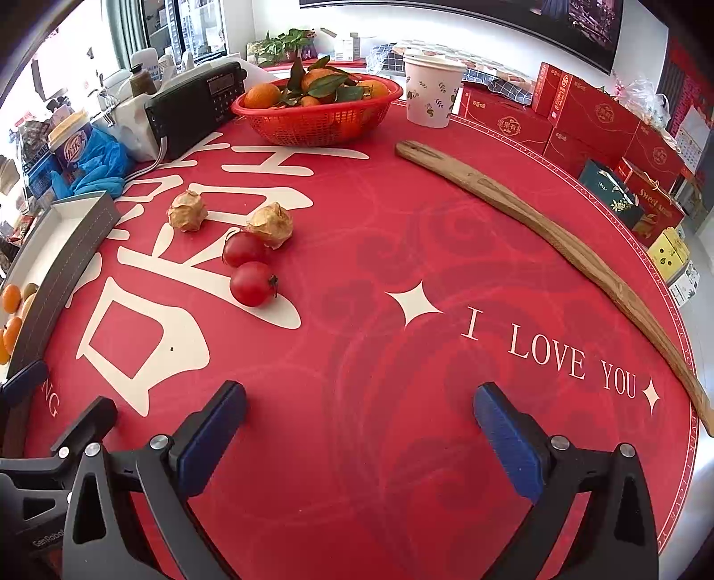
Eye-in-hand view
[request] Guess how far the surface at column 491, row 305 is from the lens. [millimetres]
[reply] 138 millimeters.
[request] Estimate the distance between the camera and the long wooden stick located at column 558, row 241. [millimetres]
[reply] 158 millimeters.
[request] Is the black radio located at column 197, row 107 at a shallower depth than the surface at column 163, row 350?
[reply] No.
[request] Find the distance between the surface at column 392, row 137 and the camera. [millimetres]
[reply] 241 millimeters.
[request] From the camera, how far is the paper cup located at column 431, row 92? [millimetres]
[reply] 221 millimeters.
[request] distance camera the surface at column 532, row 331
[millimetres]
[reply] 130 millimeters.
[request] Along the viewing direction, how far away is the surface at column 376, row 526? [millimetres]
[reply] 84 millimeters.
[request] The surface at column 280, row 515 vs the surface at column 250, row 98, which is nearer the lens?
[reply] The surface at column 280, row 515.
